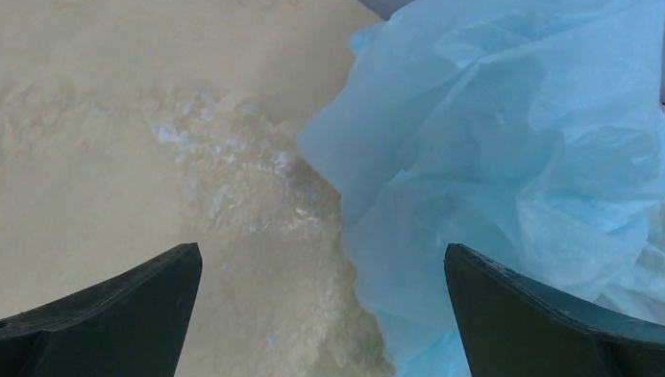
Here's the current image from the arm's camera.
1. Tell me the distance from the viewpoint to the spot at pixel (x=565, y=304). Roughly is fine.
4 inches
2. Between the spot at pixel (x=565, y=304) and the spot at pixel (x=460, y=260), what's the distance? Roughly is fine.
2 inches
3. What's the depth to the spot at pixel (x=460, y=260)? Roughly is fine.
5 inches
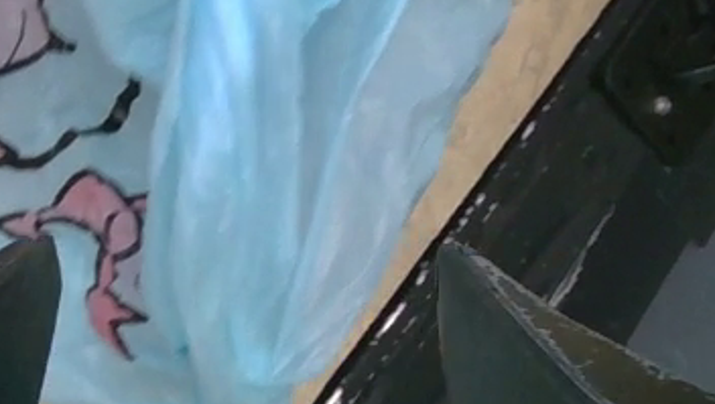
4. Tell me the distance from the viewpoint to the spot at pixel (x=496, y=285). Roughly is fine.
5 inches
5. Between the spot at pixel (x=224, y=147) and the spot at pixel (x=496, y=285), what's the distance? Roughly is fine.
4 inches
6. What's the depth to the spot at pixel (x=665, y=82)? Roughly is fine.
18 inches
